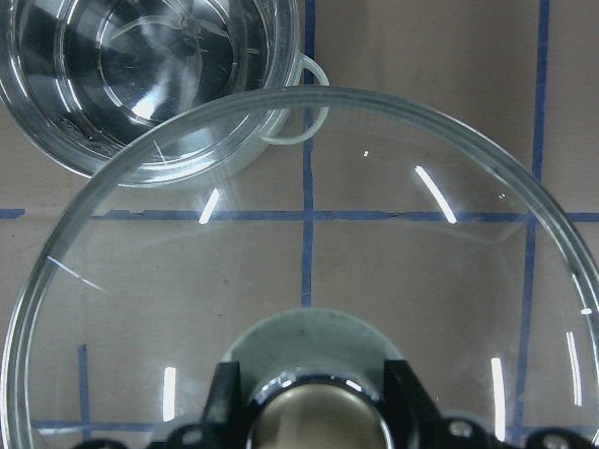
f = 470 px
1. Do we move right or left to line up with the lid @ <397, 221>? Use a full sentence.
For alignment with the lid @ <397, 221>, the direction of travel is right.
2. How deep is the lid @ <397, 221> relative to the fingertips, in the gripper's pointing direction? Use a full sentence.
In the gripper's forward direction, the gap from the tips to the lid @ <397, 221> measures 13.4 inches.
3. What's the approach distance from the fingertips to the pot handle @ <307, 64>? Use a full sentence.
Moving straight along its axis, the tool tip reaches the level of the pot handle @ <307, 64> after 8.8 inches.
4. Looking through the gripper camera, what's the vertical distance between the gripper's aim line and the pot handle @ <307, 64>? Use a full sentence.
From the hand camera's perspective, the pot handle @ <307, 64> is offset from the gripper centerline by 6.0 inches up.
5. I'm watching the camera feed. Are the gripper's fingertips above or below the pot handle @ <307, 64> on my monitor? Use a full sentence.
The gripper's fingertips appear below the pot handle @ <307, 64> in the photo.
